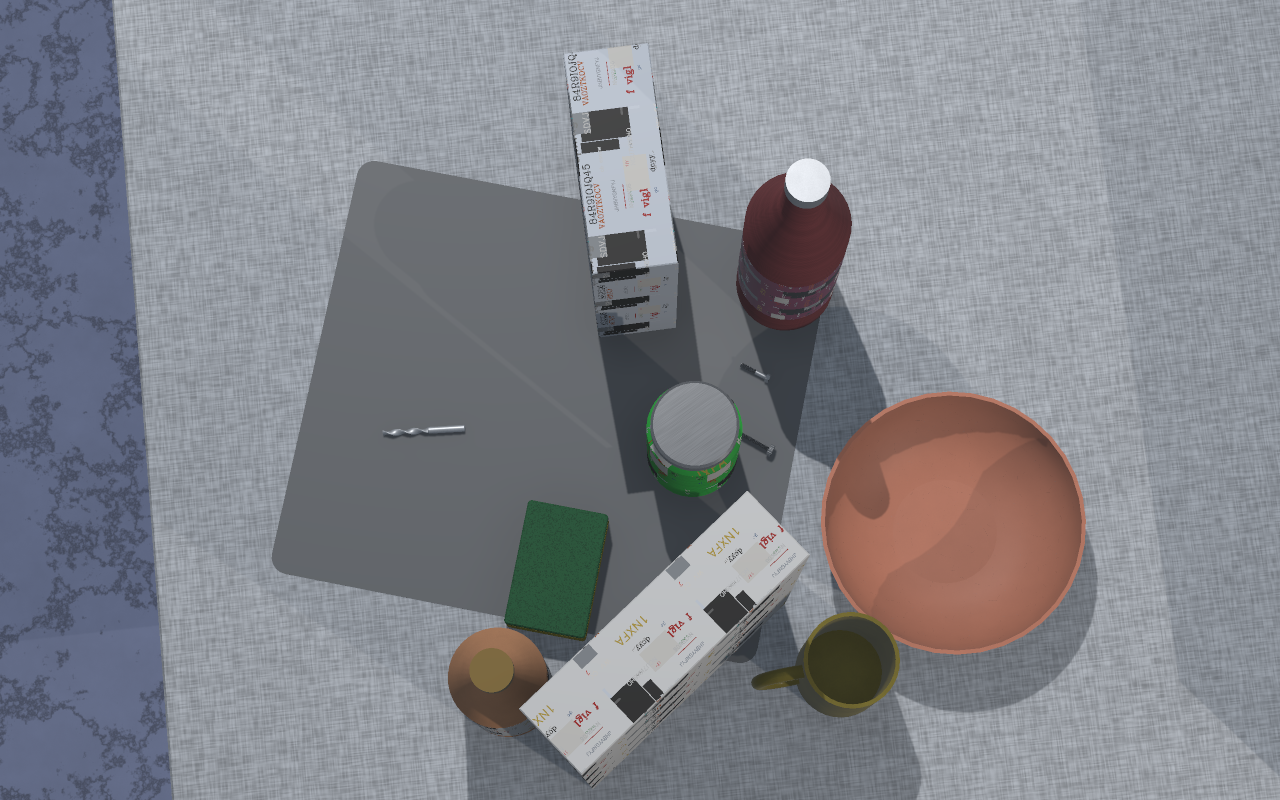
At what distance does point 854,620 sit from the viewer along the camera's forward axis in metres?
1.83

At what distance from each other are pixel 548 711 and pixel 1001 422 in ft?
1.61

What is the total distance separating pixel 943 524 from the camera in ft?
6.31

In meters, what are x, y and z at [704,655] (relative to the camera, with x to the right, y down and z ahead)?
(0.041, 0.163, 1.599)

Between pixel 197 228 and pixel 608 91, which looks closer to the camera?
pixel 608 91

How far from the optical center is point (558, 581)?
6.207 feet

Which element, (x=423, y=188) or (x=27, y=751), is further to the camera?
(x=27, y=751)

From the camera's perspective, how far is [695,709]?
1.90 m

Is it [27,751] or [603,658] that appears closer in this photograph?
[603,658]

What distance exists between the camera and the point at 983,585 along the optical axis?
1914 millimetres

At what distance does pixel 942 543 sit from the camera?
1921mm

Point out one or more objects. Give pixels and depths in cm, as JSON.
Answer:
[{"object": "box", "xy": [668, 640], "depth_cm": 160.0}, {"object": "bowl", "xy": [953, 522], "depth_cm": 192.4}]

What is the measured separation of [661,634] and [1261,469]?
58.0 cm

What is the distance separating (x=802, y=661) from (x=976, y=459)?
9.16 inches

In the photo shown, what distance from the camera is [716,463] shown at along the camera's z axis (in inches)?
71.19

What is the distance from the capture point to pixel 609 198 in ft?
5.75

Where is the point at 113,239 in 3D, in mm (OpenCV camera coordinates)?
(-560, -171, 2672)

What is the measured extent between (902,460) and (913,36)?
34.4cm
